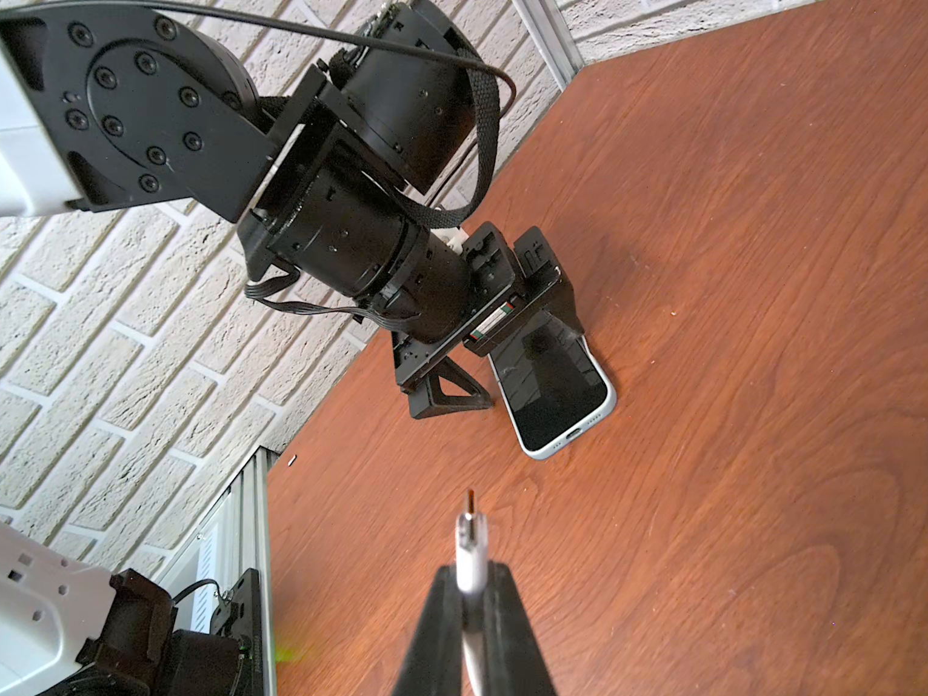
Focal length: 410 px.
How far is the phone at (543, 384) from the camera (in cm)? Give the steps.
True size: about 7.6 cm
Edges: (506, 406), (591, 356)
Size in pixels = sqrt((591 - 506)^2 + (406 - 356)^2) = 99 px
Distance = focal length * true size / size in pixels = 410 * 7.6 / 99 = 31.5 cm
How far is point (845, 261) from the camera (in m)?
0.22
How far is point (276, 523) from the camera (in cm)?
48.8
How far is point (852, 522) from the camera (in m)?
0.17
